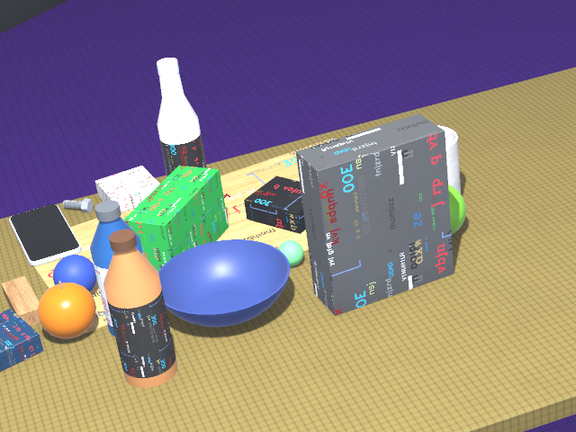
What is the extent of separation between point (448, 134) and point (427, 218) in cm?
23.2

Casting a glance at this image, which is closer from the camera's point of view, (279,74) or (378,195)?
(378,195)

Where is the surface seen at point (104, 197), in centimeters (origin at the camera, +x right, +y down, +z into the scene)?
(-27.8, -2.8, 189.5)

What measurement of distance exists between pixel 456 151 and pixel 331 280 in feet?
1.008

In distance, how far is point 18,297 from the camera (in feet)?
5.452

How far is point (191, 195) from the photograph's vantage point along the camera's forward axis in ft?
5.553

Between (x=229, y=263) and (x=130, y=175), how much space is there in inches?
12.95

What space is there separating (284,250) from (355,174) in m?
0.217

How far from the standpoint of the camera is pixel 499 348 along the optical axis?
57.99 inches

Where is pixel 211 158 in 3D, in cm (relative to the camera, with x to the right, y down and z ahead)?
(-23.2, -17.2, 375.4)

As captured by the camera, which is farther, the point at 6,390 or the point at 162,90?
the point at 162,90

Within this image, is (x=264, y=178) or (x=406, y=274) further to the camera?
(x=264, y=178)

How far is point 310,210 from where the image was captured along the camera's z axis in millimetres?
1537

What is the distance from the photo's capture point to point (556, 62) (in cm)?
406.3

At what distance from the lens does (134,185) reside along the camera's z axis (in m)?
1.888

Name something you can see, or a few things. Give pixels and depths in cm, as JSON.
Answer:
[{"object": "bolt", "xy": [81, 205], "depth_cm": 188.4}]

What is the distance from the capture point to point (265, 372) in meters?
1.488

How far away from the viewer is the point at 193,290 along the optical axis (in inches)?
64.71
